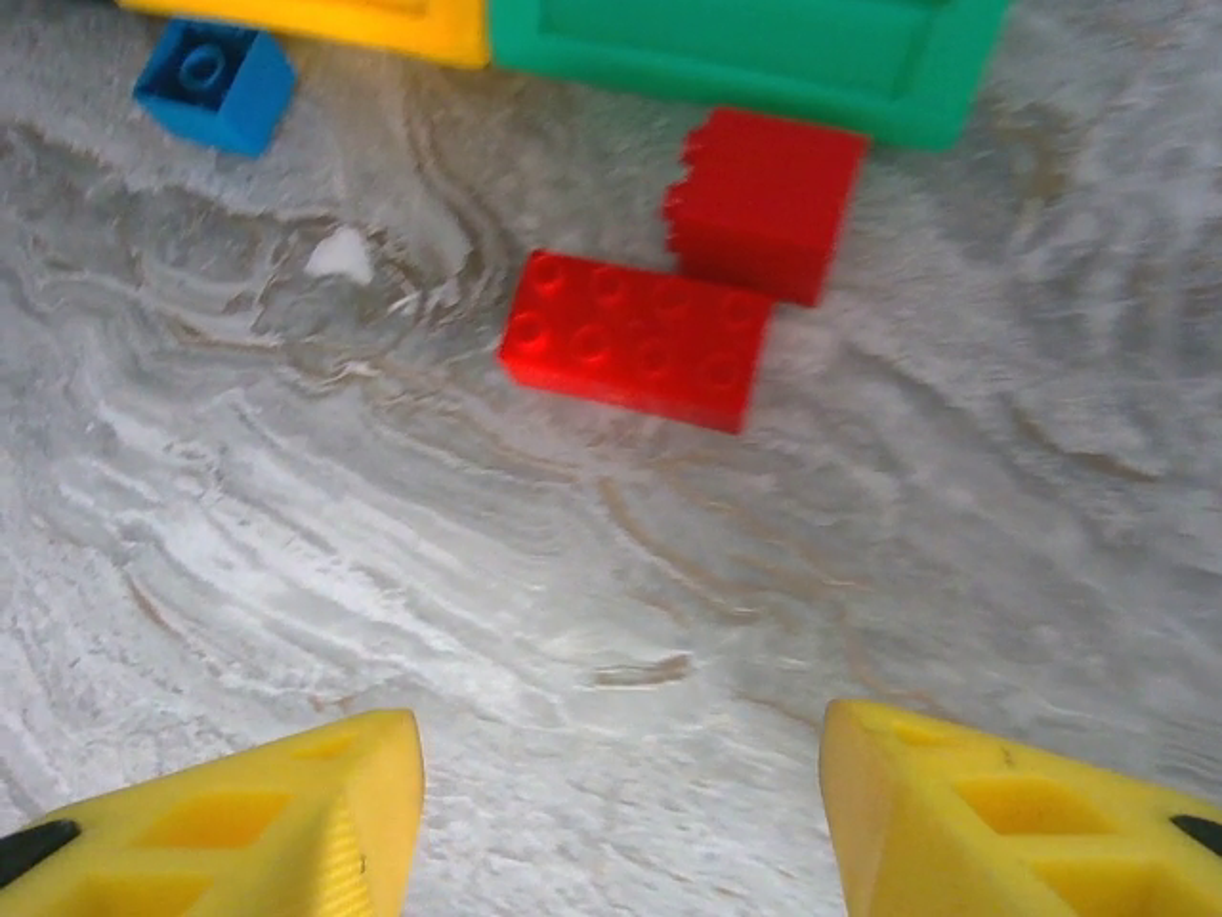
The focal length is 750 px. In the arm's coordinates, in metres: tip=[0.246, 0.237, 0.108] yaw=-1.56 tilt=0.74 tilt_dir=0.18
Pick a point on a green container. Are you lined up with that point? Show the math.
Green container: at (764, 46)
Spot straight below the gripper: (678, 709)
Gap right in the image: about 0.031 m
Gap up in the image: about 0.151 m
Image right, in the arm's axes = (cos(yaw), sin(yaw)) = (cos(-1.56), sin(-1.56)) = (0.011, -1.000)
Image up, in the arm's axes = (-sin(yaw), cos(yaw)) = (1.000, 0.011)
Move = gap right * image right + gap up * image up = 0.031 * (0.011, -1.000) + 0.151 * (1.000, 0.011) = (0.151, -0.029) m
New position = tip + move = (0.246, 0.237) + (0.151, -0.029) = (0.397, 0.208) m
Length of the move = sqrt(0.151^2 + (-0.029)^2) = 0.154 m
Lined up (within 0.02 m)? 0.154 >= 0.02, so no
